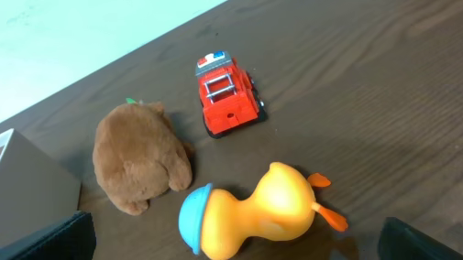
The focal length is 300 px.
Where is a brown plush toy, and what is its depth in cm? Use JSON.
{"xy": [139, 156], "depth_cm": 26.1}
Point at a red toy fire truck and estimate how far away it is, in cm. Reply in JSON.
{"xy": [229, 98], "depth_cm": 28.1}
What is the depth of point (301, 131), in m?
0.29
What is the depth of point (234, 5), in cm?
55.8
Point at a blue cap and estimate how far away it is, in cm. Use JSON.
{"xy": [192, 210], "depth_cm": 21.7}
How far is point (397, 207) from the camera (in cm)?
21.4
